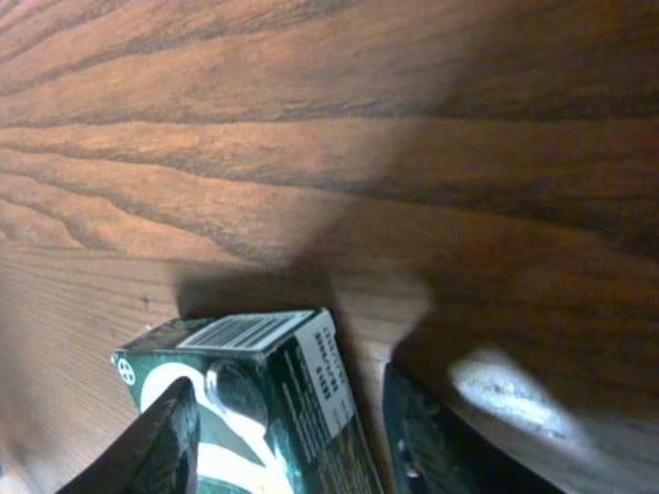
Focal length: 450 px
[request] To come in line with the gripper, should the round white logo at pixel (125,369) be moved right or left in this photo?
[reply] Right
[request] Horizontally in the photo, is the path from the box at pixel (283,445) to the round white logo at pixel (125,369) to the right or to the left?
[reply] Left
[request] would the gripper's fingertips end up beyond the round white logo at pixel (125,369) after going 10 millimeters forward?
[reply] No
